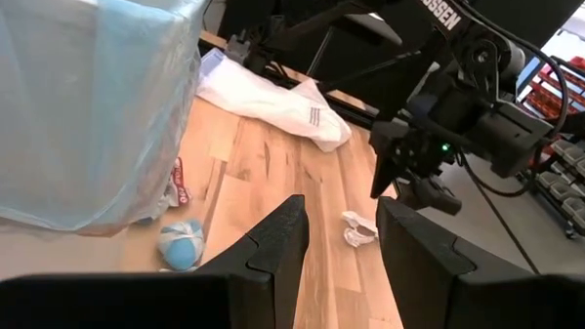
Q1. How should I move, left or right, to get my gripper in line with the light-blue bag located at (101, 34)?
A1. left

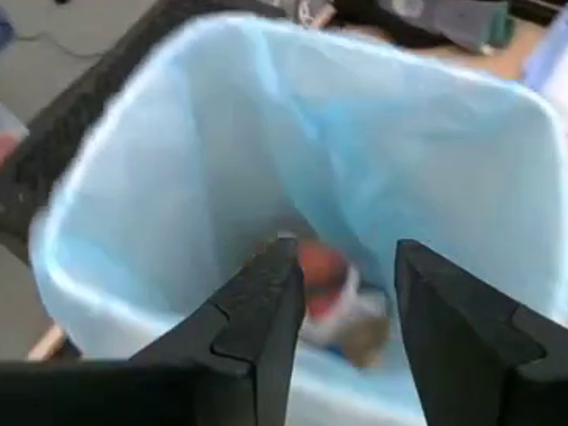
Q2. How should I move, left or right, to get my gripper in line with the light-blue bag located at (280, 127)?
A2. left

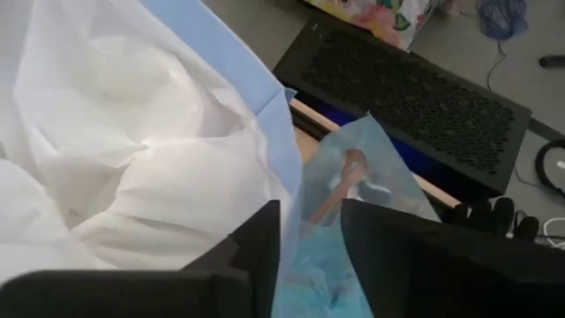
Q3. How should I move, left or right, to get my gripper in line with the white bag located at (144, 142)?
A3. left

